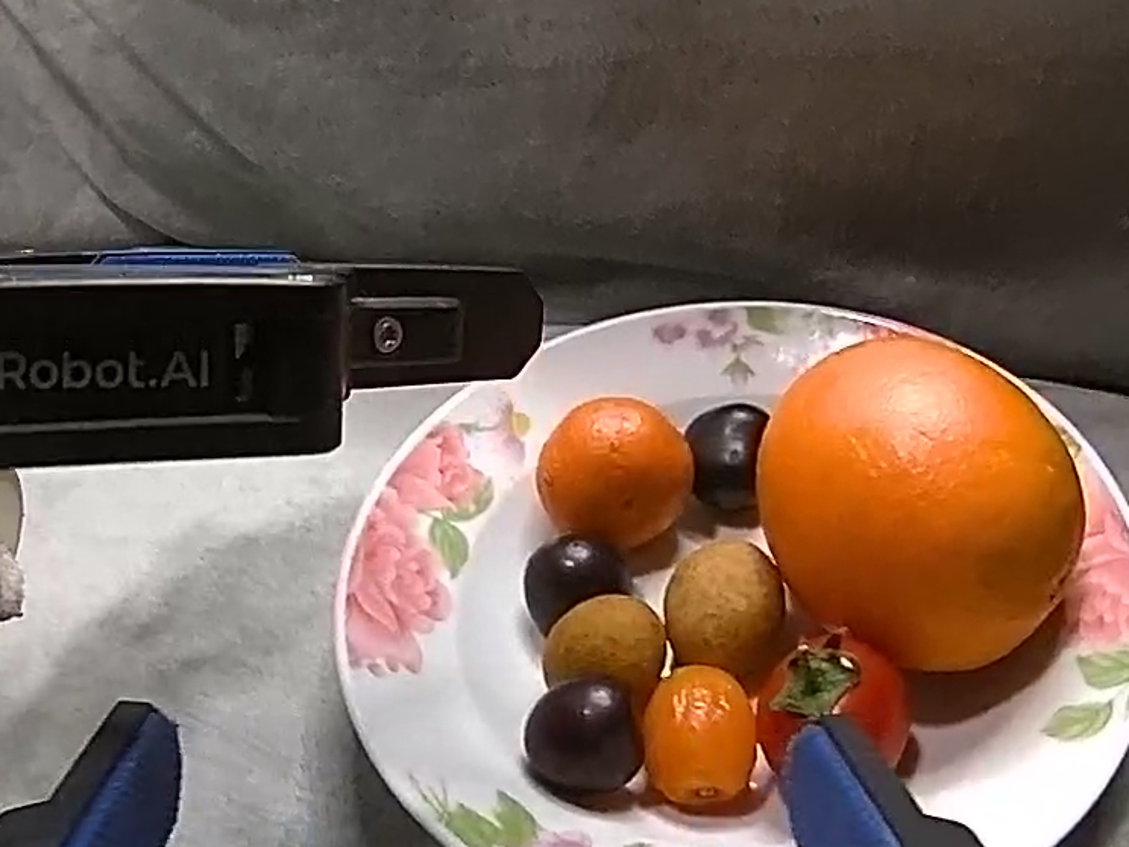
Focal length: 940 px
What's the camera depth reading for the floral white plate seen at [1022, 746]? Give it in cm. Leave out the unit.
15
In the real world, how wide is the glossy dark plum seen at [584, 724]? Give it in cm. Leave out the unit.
2
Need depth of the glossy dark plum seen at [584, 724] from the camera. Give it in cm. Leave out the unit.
17
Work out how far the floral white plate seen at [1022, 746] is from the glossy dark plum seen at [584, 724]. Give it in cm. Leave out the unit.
9
